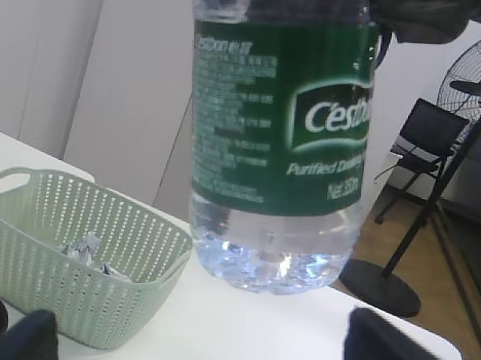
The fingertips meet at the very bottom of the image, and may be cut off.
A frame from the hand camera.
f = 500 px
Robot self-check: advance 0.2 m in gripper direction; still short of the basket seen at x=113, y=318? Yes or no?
Yes
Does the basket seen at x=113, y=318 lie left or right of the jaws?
Left
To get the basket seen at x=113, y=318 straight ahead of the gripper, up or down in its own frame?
Down
